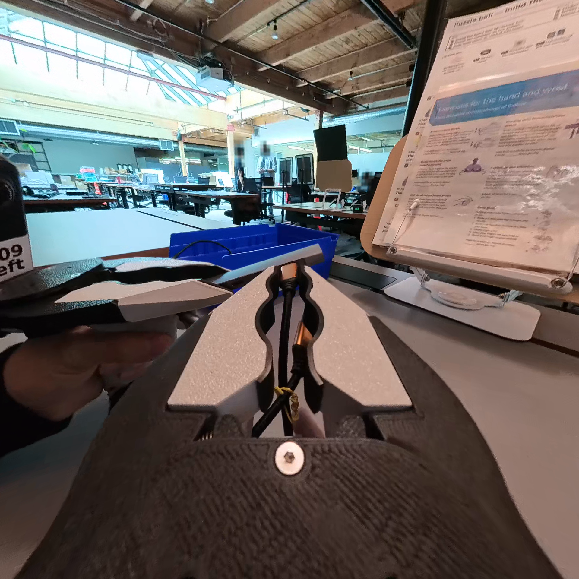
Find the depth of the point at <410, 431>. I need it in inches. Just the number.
2.3
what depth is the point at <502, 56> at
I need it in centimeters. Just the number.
37.6
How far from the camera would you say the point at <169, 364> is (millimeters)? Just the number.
74
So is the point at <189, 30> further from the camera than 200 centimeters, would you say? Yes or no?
yes
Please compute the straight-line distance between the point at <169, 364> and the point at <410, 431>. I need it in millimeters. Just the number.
69
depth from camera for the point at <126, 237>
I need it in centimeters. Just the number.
80.6
